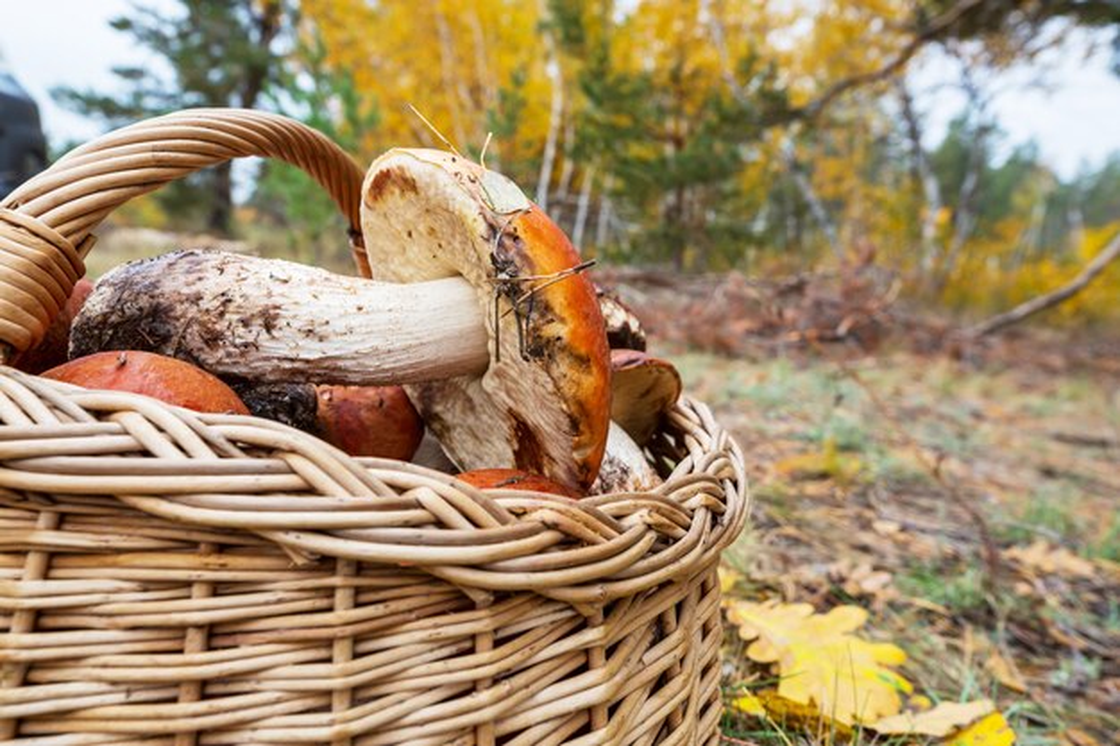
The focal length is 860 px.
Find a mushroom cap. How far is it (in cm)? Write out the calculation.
Position in the image: (523, 342)
Edges: (415, 152), (584, 489)
Size in pixels = sqrt((584 - 415)**2 + (489 - 152)**2) = 377 px
True size ~ 12.0 cm
Distance = focal length * true size / size in pixels = 860 * 12.0 / 377 = 27.4 cm
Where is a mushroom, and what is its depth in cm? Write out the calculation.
Position in the image: (415, 328)
Edges: (104, 279), (603, 344)
Size in pixels = sqrt((603 - 104)**2 + (344 - 279)**2) = 503 px
True size ~ 17.9 cm
Distance = focal length * true size / size in pixels = 860 * 17.9 / 503 = 30.6 cm
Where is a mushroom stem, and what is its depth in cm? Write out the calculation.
Position in the image: (285, 322)
Edges: (88, 305), (485, 337)
Size in pixels = sqrt((485 - 88)**2 + (337 - 305)**2) = 398 px
True size ~ 14.3 cm
Distance = focal length * true size / size in pixels = 860 * 14.3 / 398 = 30.9 cm
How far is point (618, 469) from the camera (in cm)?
31.5
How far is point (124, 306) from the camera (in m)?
0.302
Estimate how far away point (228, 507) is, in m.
0.196
